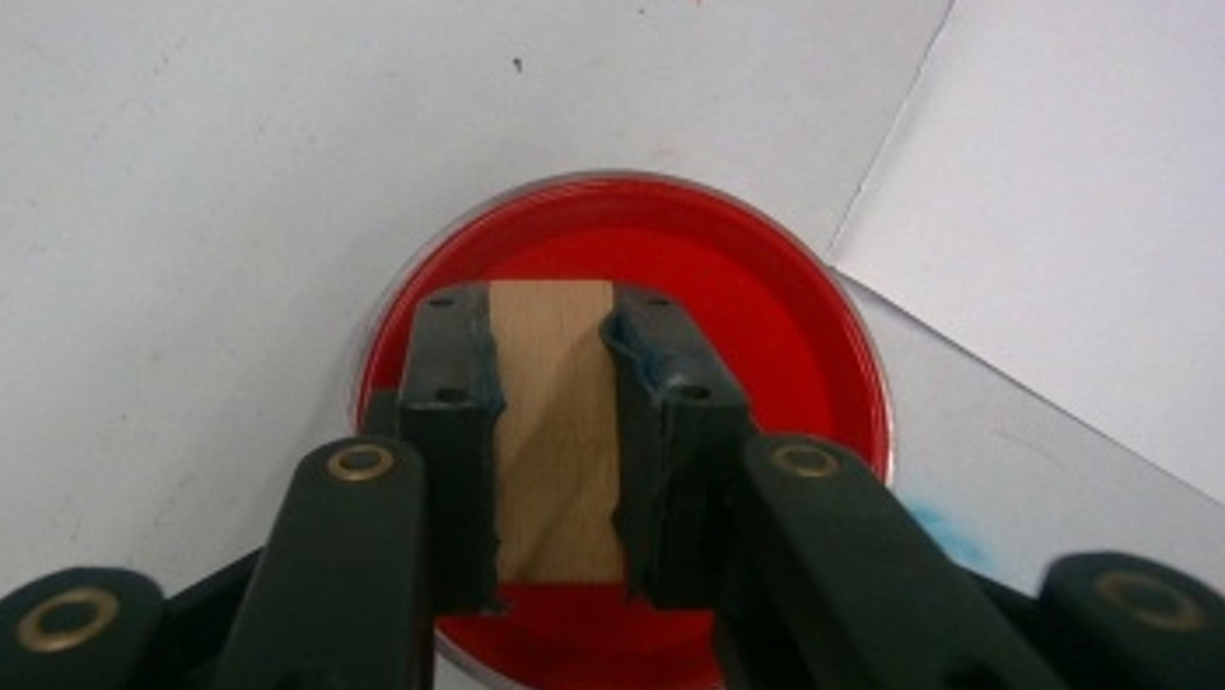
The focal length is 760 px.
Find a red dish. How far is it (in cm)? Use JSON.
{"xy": [582, 646], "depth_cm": 10.6}
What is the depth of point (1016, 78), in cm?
13.1
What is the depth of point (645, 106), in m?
0.13
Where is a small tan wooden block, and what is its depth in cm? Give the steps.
Pixel: (558, 425)
Edge pixels: (551, 280), (560, 578)
Size in pixels = √((560 − 551)² + (578 − 280)²) = 298 px
True size ≈ 3.9 cm
Distance from the camera = focal length × true size / size in pixels = 760 × 3.9 / 298 = 9.9 cm
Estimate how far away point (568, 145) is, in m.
0.13
